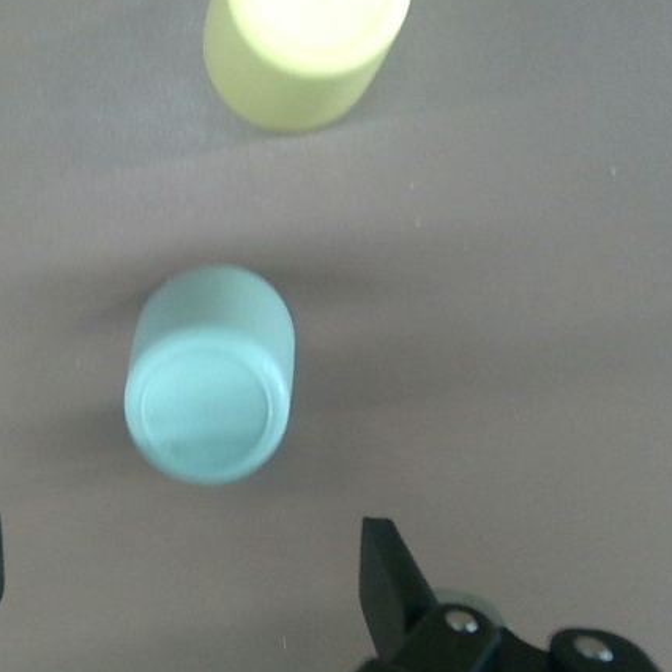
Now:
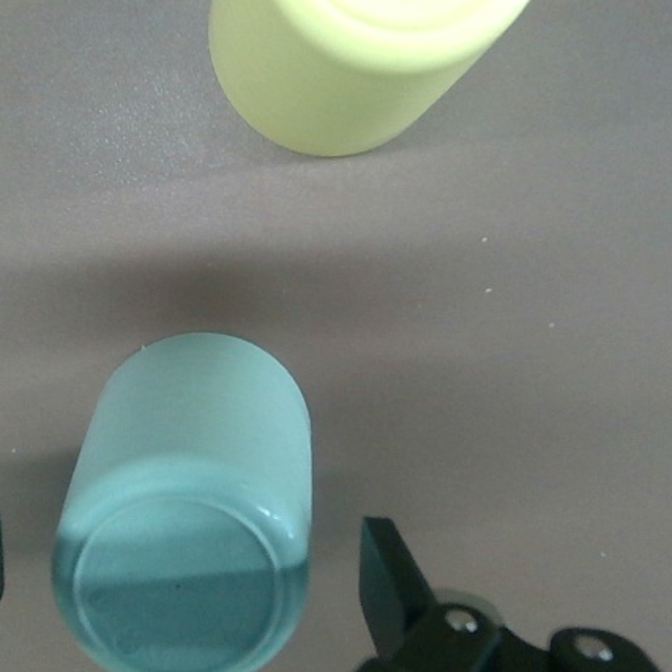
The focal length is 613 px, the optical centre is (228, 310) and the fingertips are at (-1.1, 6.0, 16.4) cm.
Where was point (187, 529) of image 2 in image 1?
[209, 372]
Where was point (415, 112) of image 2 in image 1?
[347, 98]
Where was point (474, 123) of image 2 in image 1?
[398, 101]
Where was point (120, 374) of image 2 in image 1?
[153, 299]
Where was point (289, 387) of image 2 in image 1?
[277, 299]
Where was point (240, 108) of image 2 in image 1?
[228, 101]
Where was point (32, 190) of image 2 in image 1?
[82, 169]
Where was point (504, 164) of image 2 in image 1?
[423, 130]
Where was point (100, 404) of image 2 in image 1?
[140, 319]
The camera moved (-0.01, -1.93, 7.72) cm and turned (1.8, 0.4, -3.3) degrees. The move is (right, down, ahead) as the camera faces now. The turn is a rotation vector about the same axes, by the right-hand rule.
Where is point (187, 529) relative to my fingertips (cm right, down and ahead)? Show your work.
In image 1: (209, 372)
Lens distortion: small
Corrected for the turn = (209, 372) rotated by (-1.8, -0.4, 3.3) degrees = (201, 390)
Parallax in y = 390 - 529 = -139 px
Pixels from centre = 390 - 310 = 80 px
Depth = (focal length * move down - pixels from centre * move ahead) / parallax = (613 * (-1.93) - 80 * 7.72) / (-139) = (-1183.09 - 617.6) / (-139) = -1800.69 / (-139) = 13.0 cm
Right of the camera = (x - centre x) * depth / focal length = (187 - 228) * 13.0 / 613 = -0.9 cm
Down from the camera = (y - centre y) * depth / focal length = (529 - 310) * 13.0 / 613 = 4.6 cm
From the fingertips = (right, down, depth) - fingertips = (-0.9, 4.6, 13.0) - (-1.1, 6.0, 16.4) = (0.2, -1.4, -3.4) cm
Would the fingertips close on that exact spot? maybe
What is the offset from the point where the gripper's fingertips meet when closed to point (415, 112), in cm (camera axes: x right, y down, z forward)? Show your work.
In image 1: (347, 98)
Lens distortion: small
Corrected for the turn = (347, 98) rotated by (-1.8, -0.4, 3.3) degrees = (353, 127)
Parallax in x = 353 - 415 = -62 px
Pixels from centre = 353 - 228 = 125 px
Depth = (focal length * move right - pixels from centre * move ahead) / parallax = (613 * (-0.01) - 125 * 7.72) / (-62) = (-6.13 - 965) / (-62) = -971.13 / (-62) = 15.7 cm
Right of the camera = (x - centre x) * depth / focal length = (415 - 228) * 15.7 / 613 = 4.8 cm
Down from the camera = (y - centre y) * depth / focal length = (112 - 310) * 15.7 / 613 = -5.1 cm
From the fingertips = (right, down, depth) - fingertips = (4.8, -5.1, 15.7) - (-1.1, 6.0, 16.4) = (5.9, -11.1, -0.7) cm
Would the fingertips close on that exact spot? no
